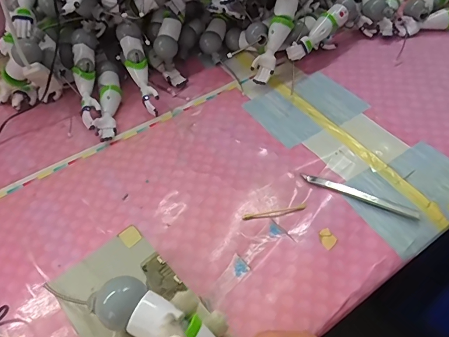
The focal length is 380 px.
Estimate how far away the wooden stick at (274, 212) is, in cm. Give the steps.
Edge pixels: (242, 219), (305, 207)
Real size across the view ≈ 7.4 cm
Size in the image = √((305 − 242)² + (219 − 207)²) = 64 px
Distance = focal length × real size / size in the image = 380 × 7.4 / 64 = 43.9 cm
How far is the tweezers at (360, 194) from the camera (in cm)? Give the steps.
Edge pixels: (300, 174), (419, 216)
Real size across the view ≈ 14.5 cm
Size in the image = √((419 − 300)² + (216 − 174)²) = 126 px
Distance = focal length × real size / size in the image = 380 × 14.5 / 126 = 43.7 cm
